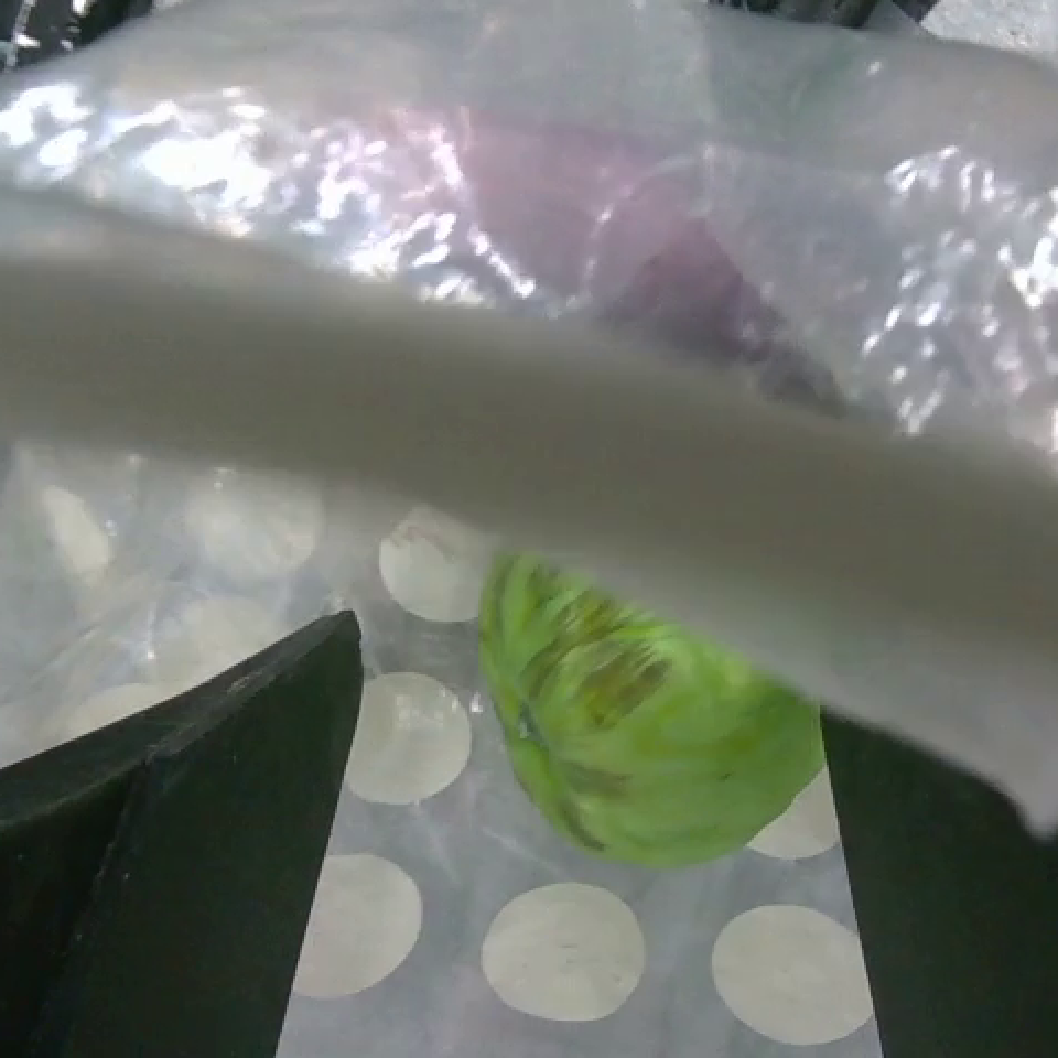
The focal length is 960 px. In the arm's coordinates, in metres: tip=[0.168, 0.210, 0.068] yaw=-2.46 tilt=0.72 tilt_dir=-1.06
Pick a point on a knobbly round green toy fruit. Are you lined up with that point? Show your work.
Knobbly round green toy fruit: pixel (662, 743)
Spot straight below the gripper: (578, 635)
Gap right in the picture ≈ 0.013 m
Gap up in the picture ≈ -0.016 m
Picture right, in the arm's axes = (cos(yaw), sin(yaw)) = (cos(-2.46), sin(-2.46)) = (-0.777, -0.630)
Picture up, in the arm's axes = (-sin(yaw), cos(yaw)) = (0.630, -0.777)
Move = gap right * picture right + gap up * picture up = 0.013 * (-0.777, -0.630) + (-0.016) * (0.630, -0.777) = (-0.020, 0.004) m
Goal = tip + move = (0.168, 0.210) + (-0.020, 0.004) = (0.148, 0.214) m
Distance to move = sqrt((-0.020)^2 + 0.004^2) = 0.02040 m
Lined up (within 0.02 m)? 0.02040 >= 0.02, so no
